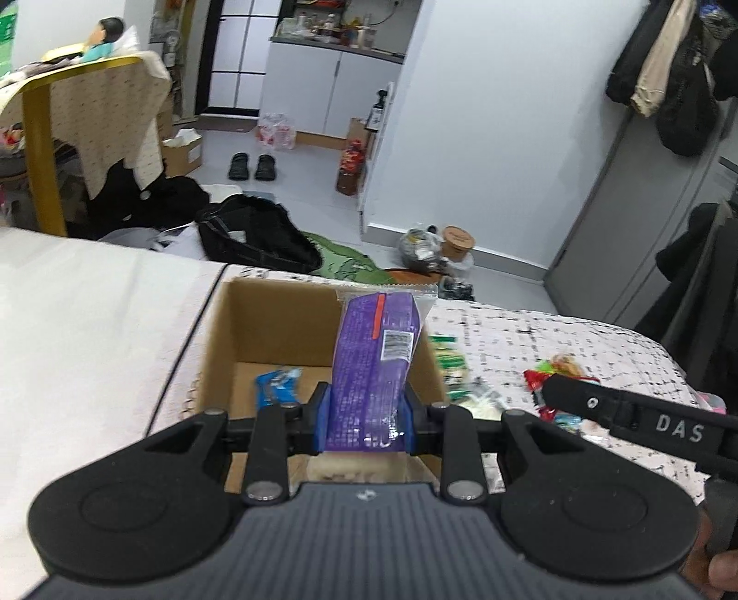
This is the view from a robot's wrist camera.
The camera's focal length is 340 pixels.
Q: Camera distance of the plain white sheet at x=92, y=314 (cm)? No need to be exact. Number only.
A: 29
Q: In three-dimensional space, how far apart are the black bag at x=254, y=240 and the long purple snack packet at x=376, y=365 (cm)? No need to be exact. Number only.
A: 85
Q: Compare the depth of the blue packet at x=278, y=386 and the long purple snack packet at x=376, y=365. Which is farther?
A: blue packet
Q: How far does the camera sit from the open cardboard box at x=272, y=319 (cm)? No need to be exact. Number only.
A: 28
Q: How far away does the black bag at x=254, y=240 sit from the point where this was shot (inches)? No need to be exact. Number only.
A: 36
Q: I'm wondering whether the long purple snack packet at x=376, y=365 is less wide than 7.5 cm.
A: Yes.
